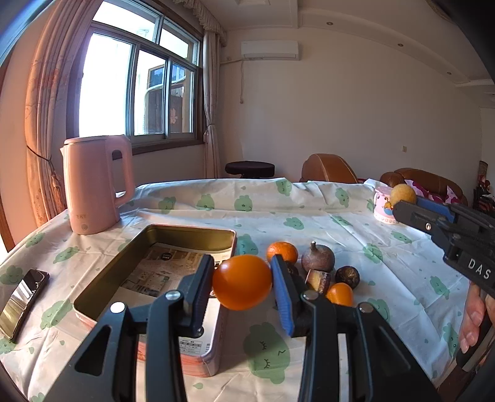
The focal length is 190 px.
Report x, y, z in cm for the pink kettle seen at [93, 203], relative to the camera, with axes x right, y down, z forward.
(-32.4, -1.9, 31.9)
